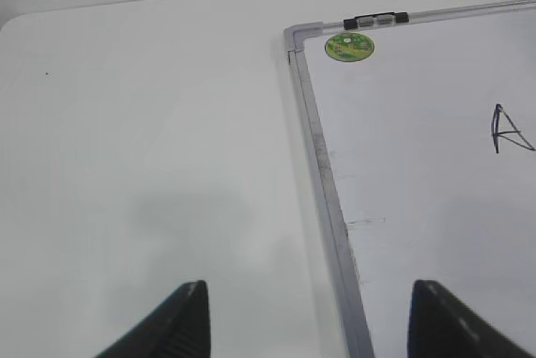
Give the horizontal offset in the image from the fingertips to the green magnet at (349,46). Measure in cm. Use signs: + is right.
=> +5.0
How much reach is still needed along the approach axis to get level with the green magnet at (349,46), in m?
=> 0.444
